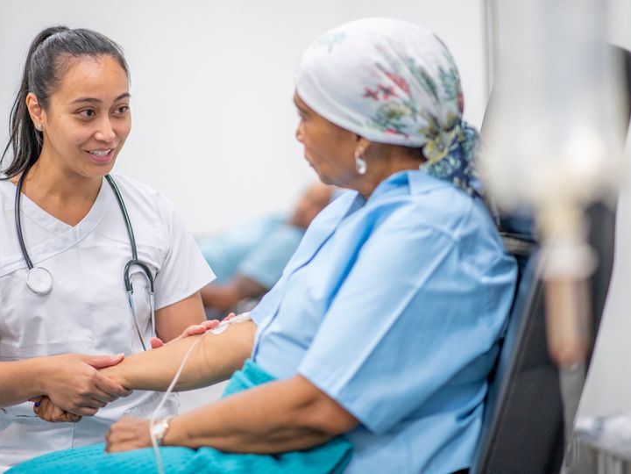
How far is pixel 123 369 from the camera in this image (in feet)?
5.02

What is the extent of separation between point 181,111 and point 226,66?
29 cm

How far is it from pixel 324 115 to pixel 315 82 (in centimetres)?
5

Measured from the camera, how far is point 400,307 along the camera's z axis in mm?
1198

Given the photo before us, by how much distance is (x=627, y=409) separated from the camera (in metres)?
1.07

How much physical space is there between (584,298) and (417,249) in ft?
0.73

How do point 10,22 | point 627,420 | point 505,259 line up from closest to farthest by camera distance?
point 627,420
point 505,259
point 10,22

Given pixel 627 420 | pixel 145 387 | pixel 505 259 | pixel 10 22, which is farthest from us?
pixel 10 22

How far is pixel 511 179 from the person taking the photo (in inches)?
48.2

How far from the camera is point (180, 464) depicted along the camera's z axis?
4.08 ft

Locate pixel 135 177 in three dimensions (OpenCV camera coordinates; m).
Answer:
(-0.79, -0.26, 3.88)

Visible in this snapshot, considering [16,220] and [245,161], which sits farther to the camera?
[245,161]

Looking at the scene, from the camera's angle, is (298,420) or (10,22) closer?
(298,420)

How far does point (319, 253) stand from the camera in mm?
1397

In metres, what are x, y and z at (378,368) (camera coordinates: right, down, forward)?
(0.08, 0.18, 1.20)

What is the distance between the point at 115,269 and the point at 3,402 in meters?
0.32

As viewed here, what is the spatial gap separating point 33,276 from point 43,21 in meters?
2.42

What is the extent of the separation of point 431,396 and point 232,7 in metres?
3.04

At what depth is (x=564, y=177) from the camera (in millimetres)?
1090

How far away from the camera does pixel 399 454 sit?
1.26m

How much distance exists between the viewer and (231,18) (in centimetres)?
401

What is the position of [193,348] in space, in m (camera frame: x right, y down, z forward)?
(-0.21, 0.19, 1.55)

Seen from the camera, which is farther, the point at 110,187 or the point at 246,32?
the point at 246,32
